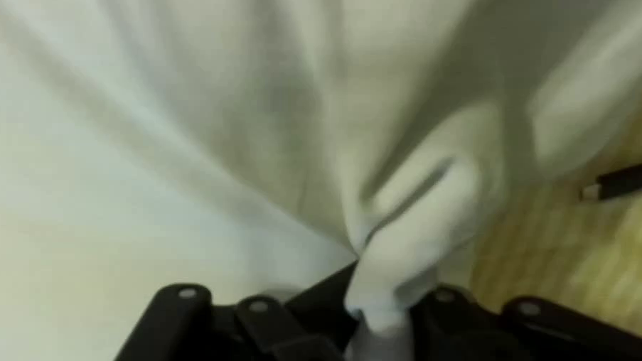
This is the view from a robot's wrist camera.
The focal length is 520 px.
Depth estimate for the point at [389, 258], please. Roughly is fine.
5 in
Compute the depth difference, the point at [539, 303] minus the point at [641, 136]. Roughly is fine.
-3 in
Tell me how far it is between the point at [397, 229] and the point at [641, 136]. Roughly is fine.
5 in
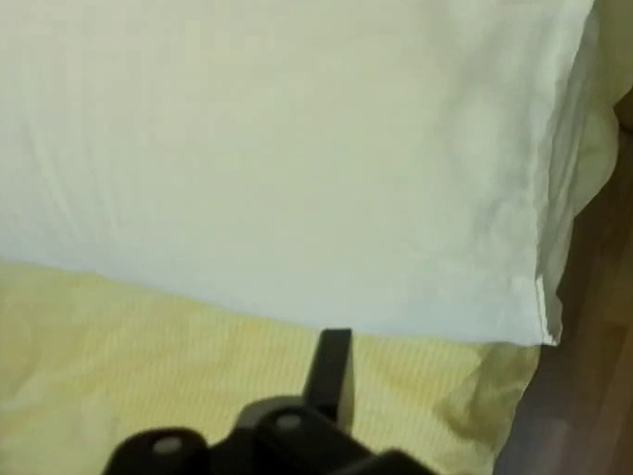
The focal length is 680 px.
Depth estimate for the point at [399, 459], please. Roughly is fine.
4 in
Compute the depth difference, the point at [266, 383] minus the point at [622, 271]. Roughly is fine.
-27 in
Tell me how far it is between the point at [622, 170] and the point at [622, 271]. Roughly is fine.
9 in
